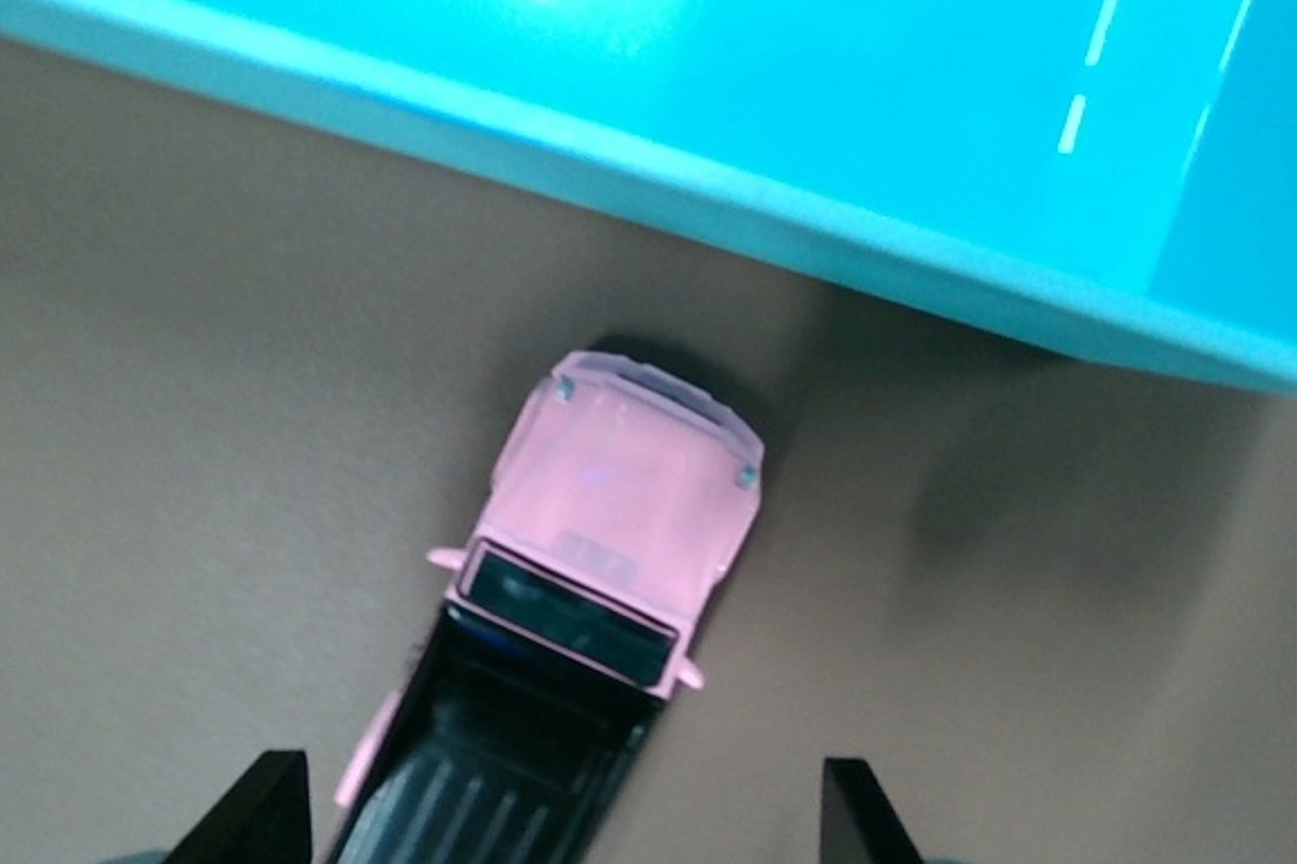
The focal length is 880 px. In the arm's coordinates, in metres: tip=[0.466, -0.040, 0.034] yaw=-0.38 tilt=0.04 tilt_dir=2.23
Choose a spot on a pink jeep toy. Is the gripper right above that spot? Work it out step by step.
Pink jeep toy: at (558, 691)
Spot straight below the gripper: (572, 774)
Gap right in the image ~ -0.003 m
Gap up in the image ~ 0.017 m
Image right, in the arm's axes = (cos(yaw), sin(yaw)) = (cos(-0.38), sin(-0.38)) = (0.929, -0.371)
Image up, in the arm's axes = (-sin(yaw), cos(yaw)) = (0.371, 0.929)
Move = gap right * image right + gap up * image up = -0.003 * (0.929, -0.371) + 0.017 * (0.371, 0.929) = (0.004, 0.017) m
Target = tip + move = (0.466, -0.040) + (0.004, 0.017) = (0.470, -0.023) m
Distance to move = sqrt(0.004**2 + 0.017**2) = 0.017 m
Lined up (within 0.02 m)? 0.017 < 0.02, so yes
